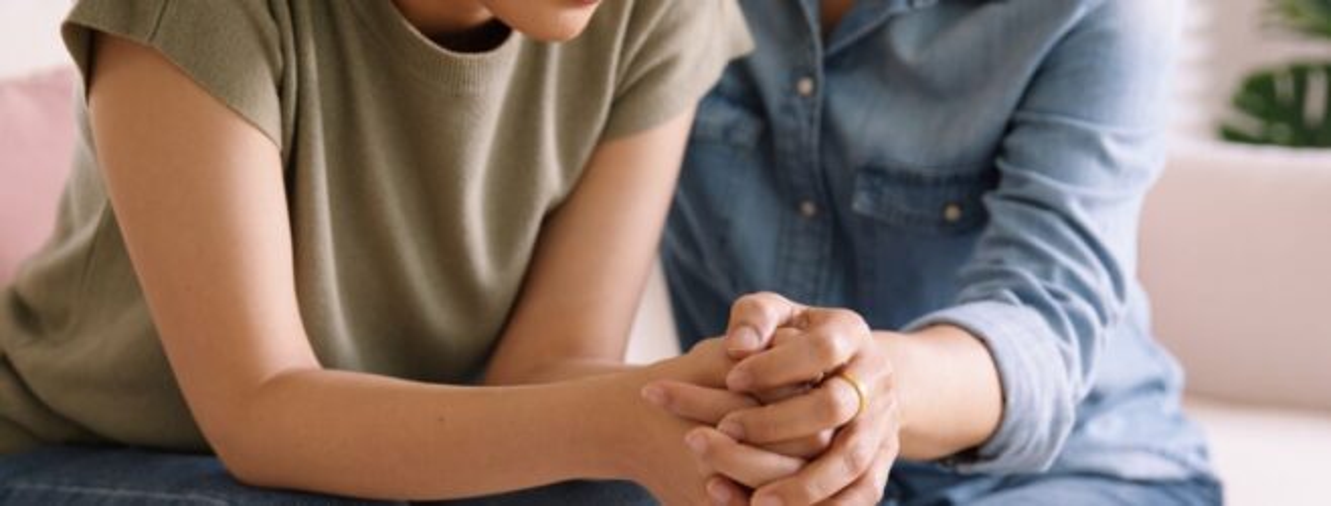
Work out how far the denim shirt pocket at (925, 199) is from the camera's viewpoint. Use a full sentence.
Along the camera's viewing axis, the denim shirt pocket at (925, 199) is 211.8 cm out.
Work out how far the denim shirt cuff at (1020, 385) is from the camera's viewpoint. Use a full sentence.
Along the camera's viewing axis, the denim shirt cuff at (1020, 385) is 193.3 cm out.
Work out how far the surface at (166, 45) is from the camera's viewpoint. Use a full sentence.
Along the camera's viewing axis, the surface at (166, 45) is 173.5 cm out.
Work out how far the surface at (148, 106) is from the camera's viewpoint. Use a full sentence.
Along the camera's viewing axis, the surface at (148, 106) is 174.8 cm out.
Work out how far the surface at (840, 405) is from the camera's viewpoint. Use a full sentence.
Along the camera's viewing axis, the surface at (840, 405) is 173.4 cm out.
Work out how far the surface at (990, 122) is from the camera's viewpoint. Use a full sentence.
Along the camera's viewing axis, the surface at (990, 122) is 207.3 cm out.
